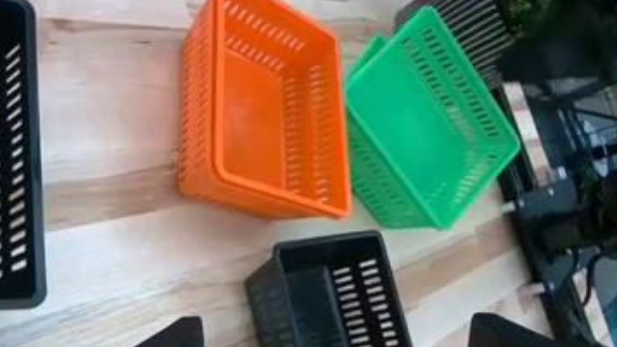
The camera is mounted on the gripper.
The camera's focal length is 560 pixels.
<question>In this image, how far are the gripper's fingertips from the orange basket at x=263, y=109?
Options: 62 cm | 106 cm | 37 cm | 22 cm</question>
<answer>37 cm</answer>
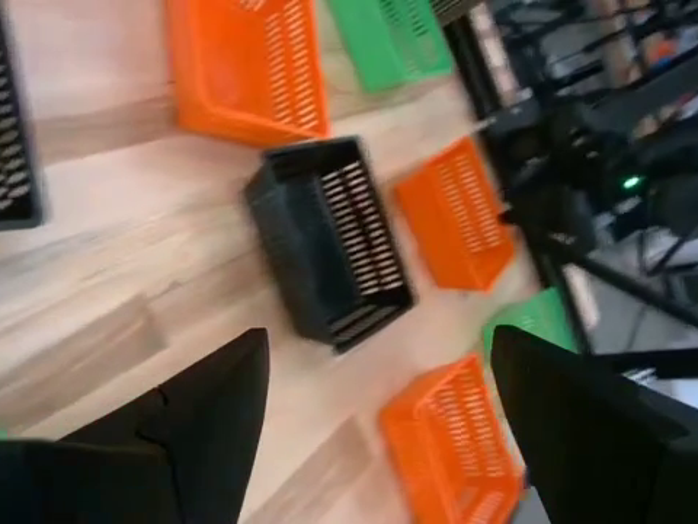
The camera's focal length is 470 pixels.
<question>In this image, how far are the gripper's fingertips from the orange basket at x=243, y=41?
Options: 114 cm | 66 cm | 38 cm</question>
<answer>38 cm</answer>
